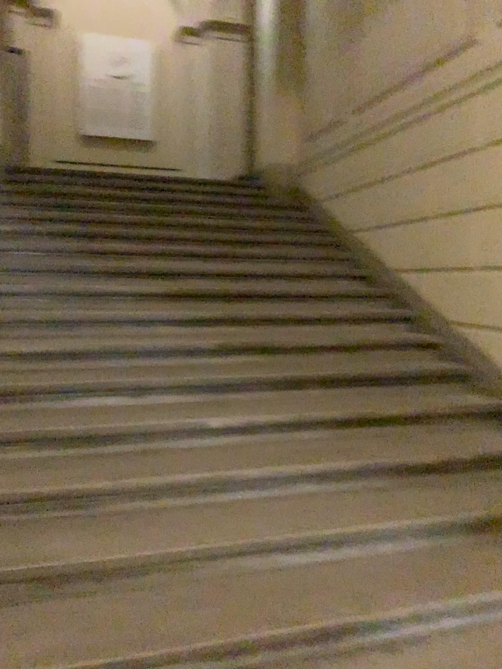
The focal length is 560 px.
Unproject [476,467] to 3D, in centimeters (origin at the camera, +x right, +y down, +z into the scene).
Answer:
(104, 63, 261)

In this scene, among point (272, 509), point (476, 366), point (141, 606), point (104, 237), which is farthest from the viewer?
point (104, 237)

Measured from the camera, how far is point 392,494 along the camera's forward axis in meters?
2.38

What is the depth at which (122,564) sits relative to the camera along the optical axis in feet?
6.23

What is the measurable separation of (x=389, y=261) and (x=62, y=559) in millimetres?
3209

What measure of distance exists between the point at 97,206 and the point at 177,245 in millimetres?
1025

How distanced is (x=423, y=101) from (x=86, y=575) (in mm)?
3587

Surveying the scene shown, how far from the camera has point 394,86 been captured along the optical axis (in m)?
4.24

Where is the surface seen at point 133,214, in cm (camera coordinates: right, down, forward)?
(-101, -100, 476)

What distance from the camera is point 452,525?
227cm

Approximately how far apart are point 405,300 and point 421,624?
2478mm

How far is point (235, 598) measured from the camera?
1.85 meters

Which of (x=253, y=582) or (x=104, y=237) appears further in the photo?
(x=104, y=237)

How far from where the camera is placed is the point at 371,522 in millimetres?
2205

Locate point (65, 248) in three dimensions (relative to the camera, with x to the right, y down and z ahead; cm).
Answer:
(-137, -62, 412)

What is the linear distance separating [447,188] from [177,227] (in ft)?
6.96

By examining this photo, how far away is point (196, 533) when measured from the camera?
2.01 meters

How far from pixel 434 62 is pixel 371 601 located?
3.42 m

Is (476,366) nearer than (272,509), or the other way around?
(272,509)

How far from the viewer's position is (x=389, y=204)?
427cm

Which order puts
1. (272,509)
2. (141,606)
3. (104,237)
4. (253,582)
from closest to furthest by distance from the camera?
(141,606), (253,582), (272,509), (104,237)

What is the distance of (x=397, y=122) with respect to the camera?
4.20 metres
